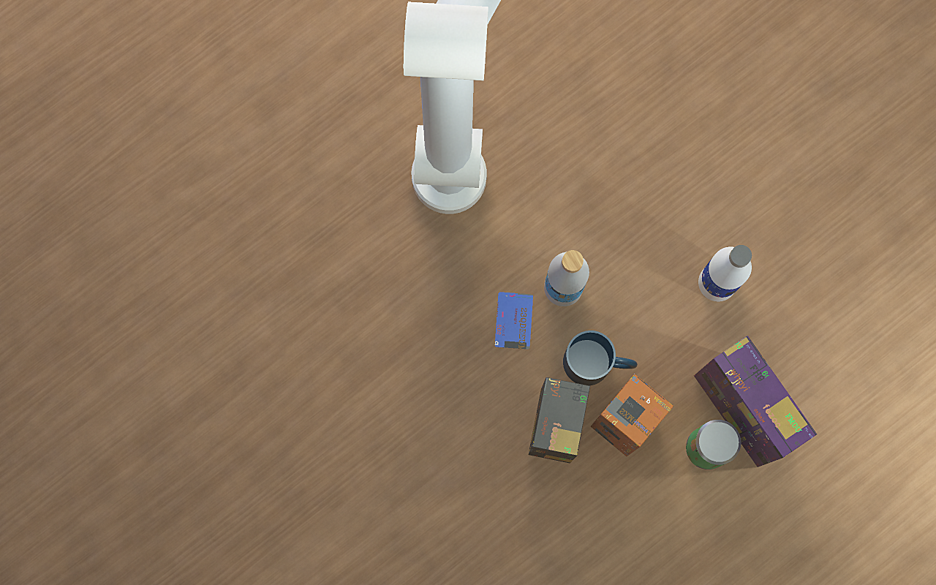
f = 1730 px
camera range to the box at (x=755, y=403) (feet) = 8.0
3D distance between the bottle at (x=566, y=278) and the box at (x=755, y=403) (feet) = 1.1
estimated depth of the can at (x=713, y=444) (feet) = 8.3
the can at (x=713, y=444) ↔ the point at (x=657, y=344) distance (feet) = 0.7
